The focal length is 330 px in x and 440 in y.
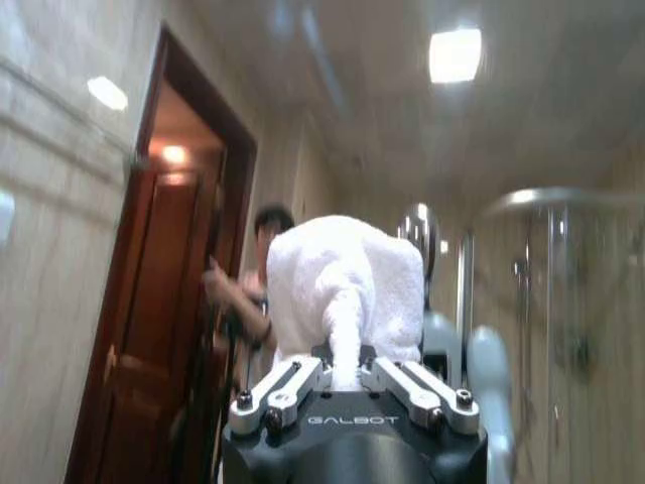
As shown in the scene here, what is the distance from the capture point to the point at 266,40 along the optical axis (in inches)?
65.67

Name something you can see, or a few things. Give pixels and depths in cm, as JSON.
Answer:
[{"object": "towel", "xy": [345, 288], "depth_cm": 18.5}]

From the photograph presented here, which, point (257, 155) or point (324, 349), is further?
point (257, 155)

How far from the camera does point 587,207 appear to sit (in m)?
1.701

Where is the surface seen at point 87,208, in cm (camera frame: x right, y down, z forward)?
(-81.4, -9.4, 109.5)

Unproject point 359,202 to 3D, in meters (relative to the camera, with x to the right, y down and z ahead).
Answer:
(0.287, -0.284, 2.839)

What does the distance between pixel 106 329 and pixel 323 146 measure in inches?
63.90

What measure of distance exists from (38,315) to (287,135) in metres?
1.421

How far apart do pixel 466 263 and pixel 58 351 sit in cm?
222.7

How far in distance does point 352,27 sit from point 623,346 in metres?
1.872

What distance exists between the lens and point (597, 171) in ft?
6.826

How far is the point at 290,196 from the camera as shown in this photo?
1.962 m

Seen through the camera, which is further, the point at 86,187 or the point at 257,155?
the point at 257,155

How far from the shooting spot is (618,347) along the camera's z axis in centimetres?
173.6

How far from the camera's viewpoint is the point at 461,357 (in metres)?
0.860

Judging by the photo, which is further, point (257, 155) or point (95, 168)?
point (257, 155)

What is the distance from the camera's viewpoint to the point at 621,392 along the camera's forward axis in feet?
5.533

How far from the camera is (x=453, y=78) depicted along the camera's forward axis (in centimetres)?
166.0
